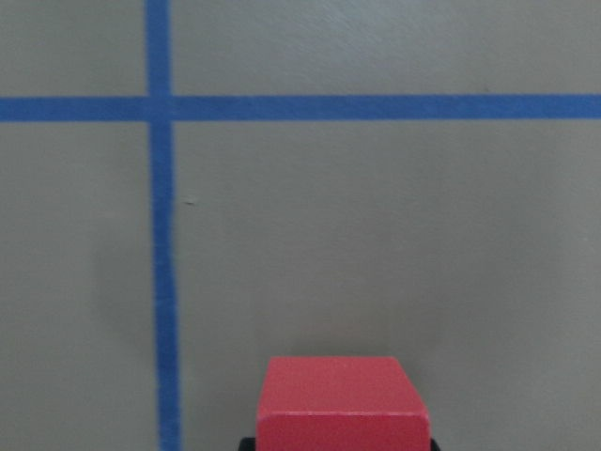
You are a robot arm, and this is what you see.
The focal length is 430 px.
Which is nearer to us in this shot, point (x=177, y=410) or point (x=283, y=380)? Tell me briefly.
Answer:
Closer: point (x=283, y=380)
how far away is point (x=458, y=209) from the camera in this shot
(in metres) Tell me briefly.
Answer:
Maybe 0.182 m.
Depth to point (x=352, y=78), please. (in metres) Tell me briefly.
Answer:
It's 0.179 m away.
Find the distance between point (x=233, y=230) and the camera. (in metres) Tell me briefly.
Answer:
Looks like 0.183 m.
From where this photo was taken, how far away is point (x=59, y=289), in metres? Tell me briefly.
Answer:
About 0.185 m from the camera.
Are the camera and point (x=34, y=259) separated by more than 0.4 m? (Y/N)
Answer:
N
